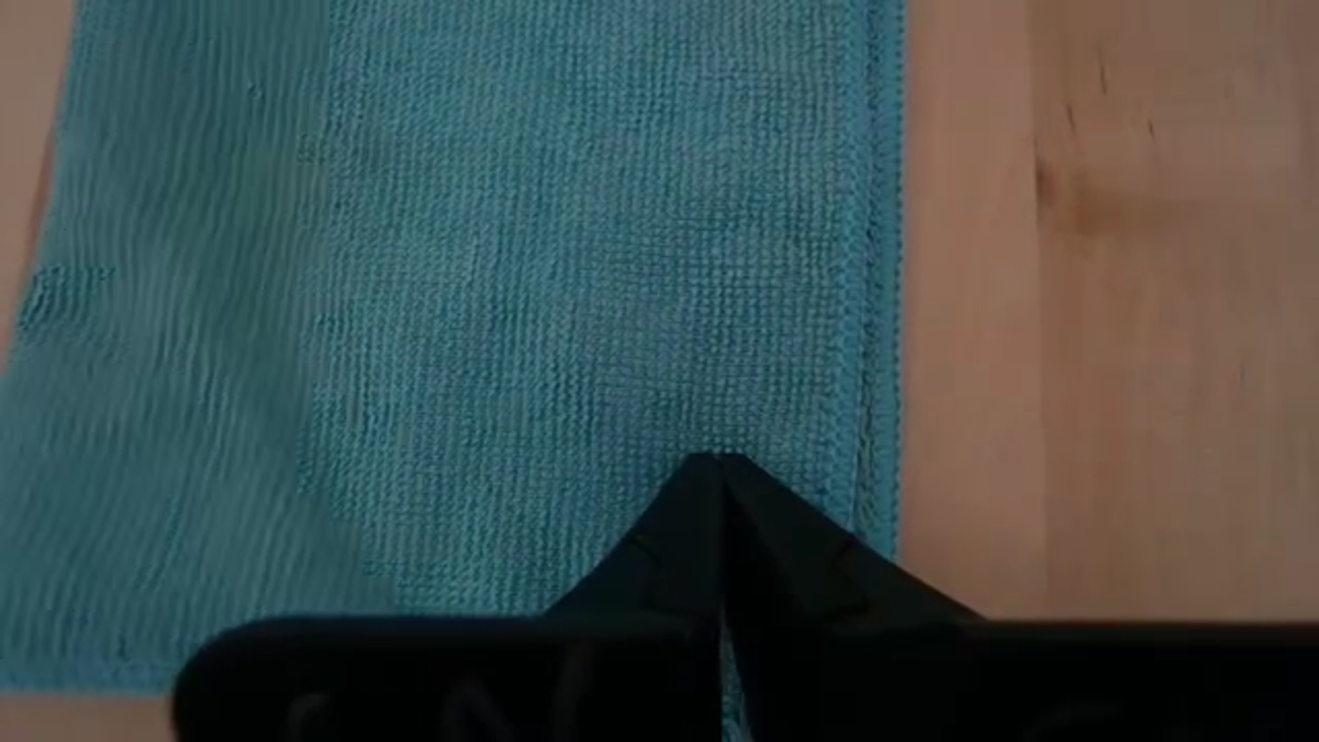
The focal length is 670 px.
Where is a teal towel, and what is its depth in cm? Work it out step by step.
Position in the image: (468, 250)
Edge pixels: (15, 346), (895, 346)
Span in the image = 895 - 15 = 880 px
Real span ~ 14.2 cm
Depth = focal length * real span / span in the image = 670 * 14.2 / 880 = 10.8 cm
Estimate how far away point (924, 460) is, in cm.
10.3
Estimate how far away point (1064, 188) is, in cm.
10.7
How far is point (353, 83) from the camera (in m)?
0.114
